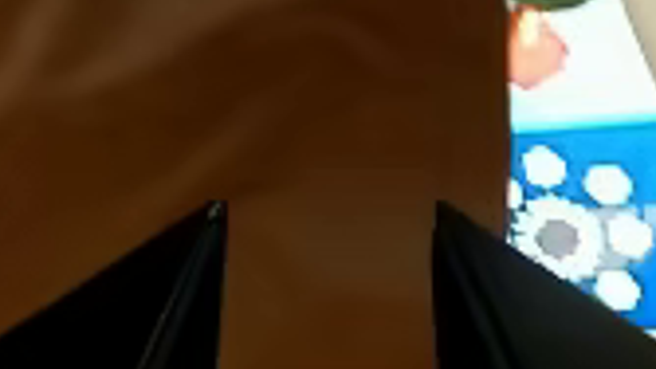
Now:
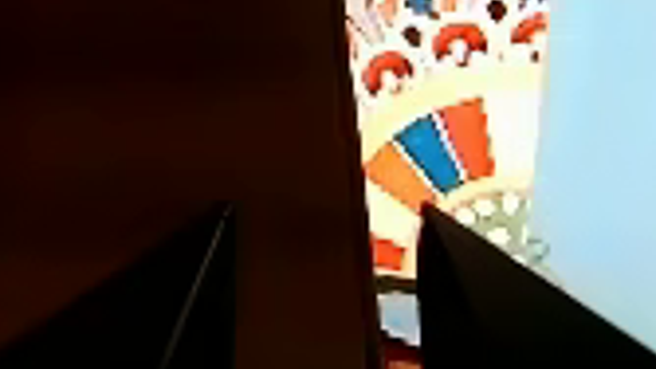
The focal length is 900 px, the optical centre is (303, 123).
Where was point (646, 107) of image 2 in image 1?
out of view
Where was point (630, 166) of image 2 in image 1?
out of view
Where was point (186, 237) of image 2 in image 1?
on the gripper
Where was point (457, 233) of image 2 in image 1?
on the gripper
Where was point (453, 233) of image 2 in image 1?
on the gripper
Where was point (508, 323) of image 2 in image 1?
on the gripper
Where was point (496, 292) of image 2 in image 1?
on the gripper
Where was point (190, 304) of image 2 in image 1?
on the gripper
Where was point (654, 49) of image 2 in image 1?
out of view
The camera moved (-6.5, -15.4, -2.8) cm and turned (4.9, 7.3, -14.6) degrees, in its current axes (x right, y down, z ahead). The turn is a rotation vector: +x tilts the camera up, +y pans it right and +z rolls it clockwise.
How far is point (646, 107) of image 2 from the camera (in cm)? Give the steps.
Match in image 1: out of view, so can't triangulate
Depth by eye ≈ 35.2 cm
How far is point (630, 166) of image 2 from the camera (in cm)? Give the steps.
Match in image 1: out of view, so can't triangulate
Depth by eye ≈ 35.2 cm
